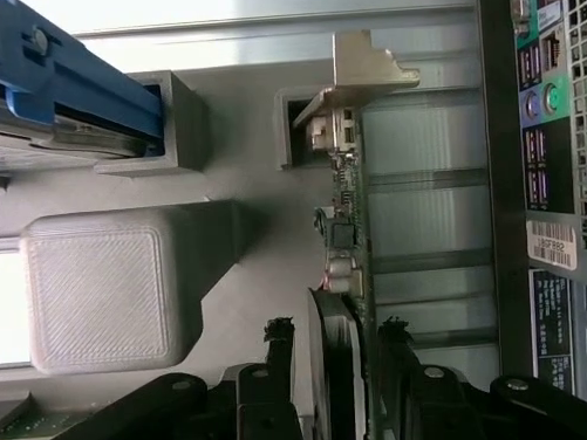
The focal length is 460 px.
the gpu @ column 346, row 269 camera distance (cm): 15.1
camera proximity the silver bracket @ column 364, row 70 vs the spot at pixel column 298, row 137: silver bracket @ column 364, row 70
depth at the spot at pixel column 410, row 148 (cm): 22.2
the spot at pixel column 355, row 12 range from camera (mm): 217
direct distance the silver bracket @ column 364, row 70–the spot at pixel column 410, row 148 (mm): 131
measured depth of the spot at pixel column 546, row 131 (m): 0.181
